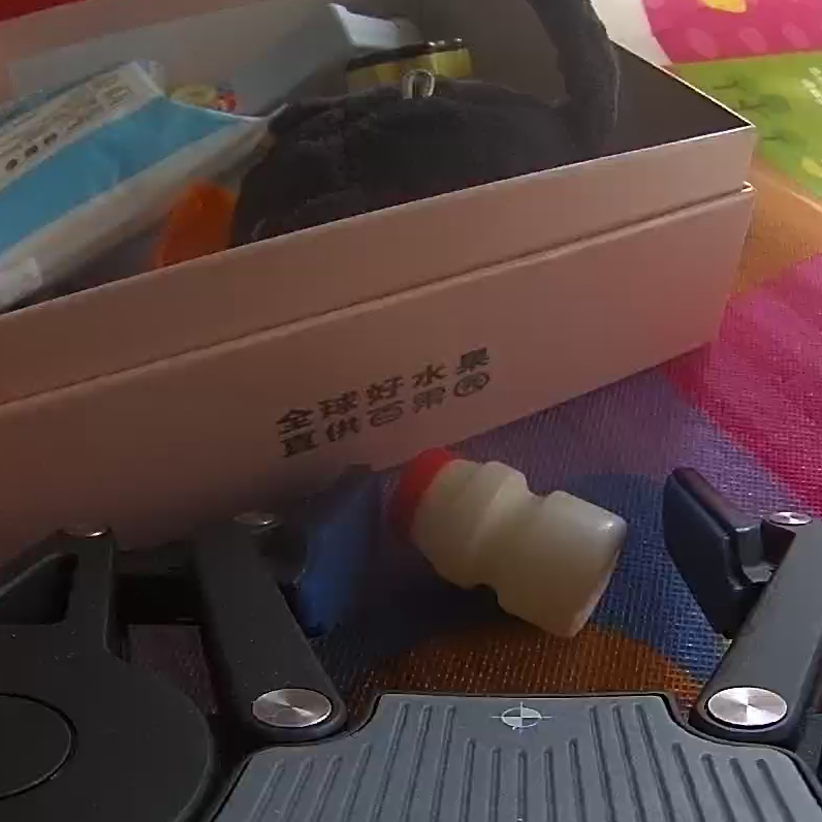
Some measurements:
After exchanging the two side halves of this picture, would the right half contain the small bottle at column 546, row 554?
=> no
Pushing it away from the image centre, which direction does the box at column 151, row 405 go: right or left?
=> left
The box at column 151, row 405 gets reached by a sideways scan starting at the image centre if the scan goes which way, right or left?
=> left
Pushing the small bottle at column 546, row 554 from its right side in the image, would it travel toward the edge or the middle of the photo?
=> the middle
